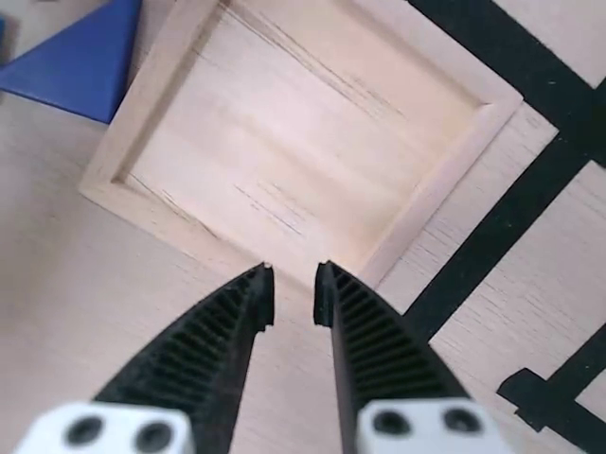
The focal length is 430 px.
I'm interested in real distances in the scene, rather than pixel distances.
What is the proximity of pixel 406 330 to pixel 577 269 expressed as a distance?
130mm

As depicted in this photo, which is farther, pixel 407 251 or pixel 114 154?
pixel 407 251

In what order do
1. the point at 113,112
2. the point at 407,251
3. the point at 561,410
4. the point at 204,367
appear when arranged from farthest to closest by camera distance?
the point at 561,410
the point at 407,251
the point at 113,112
the point at 204,367

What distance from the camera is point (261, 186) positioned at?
0.570 ft

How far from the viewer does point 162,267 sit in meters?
0.186

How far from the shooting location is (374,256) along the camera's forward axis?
18.1 centimetres

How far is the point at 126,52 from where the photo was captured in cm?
15.4

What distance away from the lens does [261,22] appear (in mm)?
156

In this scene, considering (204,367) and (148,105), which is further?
(148,105)

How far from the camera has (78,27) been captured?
0.490ft

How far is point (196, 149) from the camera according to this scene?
169mm

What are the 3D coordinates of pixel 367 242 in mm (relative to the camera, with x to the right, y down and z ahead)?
(30, 9, 182)

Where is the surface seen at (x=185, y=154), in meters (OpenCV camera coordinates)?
(-0.044, -0.027, 0.169)

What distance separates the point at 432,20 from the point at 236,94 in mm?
77

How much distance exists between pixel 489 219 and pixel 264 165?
0.096m

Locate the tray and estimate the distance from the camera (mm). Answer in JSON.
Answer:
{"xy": [152, 95], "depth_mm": 158}

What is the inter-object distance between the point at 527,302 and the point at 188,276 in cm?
15.0

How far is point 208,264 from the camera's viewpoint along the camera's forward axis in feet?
0.594
